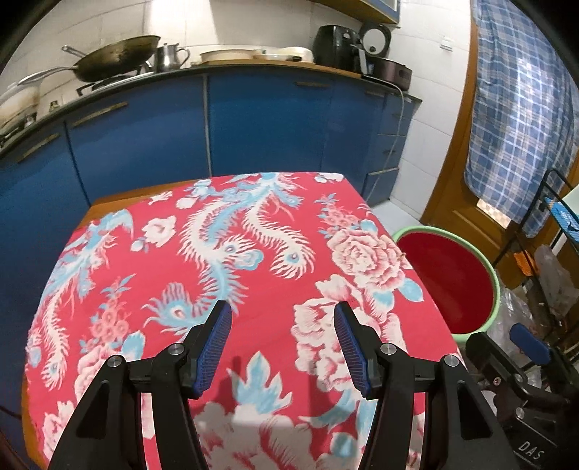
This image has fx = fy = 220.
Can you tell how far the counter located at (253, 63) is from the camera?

45.0 cm.

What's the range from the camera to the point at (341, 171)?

100.1 cm.

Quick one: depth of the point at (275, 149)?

71.3 cm.

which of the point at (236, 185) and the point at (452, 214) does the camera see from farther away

The point at (452, 214).

